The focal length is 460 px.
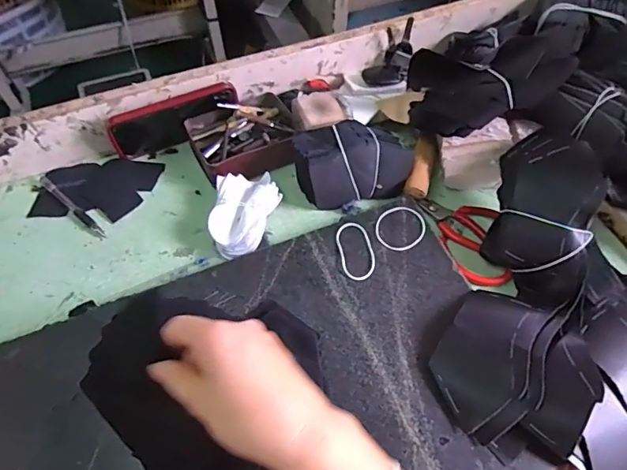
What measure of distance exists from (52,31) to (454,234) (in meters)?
2.215

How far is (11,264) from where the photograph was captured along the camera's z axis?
51.7 cm

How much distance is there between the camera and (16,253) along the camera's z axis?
52.6 cm

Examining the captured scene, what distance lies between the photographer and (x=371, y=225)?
1.676 ft

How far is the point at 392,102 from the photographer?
1.958 feet

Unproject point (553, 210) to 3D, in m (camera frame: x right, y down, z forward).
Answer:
(0.242, -0.025, 0.460)

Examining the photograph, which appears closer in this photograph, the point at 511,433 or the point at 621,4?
the point at 511,433

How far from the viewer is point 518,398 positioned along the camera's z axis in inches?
15.15

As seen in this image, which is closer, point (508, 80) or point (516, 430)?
point (516, 430)

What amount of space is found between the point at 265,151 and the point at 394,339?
280mm

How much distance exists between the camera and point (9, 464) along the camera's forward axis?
1.259 ft

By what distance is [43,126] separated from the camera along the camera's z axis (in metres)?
0.543

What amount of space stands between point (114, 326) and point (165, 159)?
281 mm

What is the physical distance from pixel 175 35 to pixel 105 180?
1.735 meters

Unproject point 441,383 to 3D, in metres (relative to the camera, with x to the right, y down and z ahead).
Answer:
(0.116, 0.135, 0.412)

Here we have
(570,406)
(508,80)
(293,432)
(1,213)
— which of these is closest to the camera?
(293,432)

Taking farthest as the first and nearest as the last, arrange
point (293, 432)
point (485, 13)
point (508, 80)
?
point (485, 13)
point (508, 80)
point (293, 432)

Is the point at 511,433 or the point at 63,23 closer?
the point at 511,433

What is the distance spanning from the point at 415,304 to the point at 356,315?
0.203 feet

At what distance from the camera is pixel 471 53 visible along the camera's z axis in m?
0.645

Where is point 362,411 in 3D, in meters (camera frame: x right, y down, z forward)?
(0.043, 0.157, 0.405)

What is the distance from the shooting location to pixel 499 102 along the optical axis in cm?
50.3
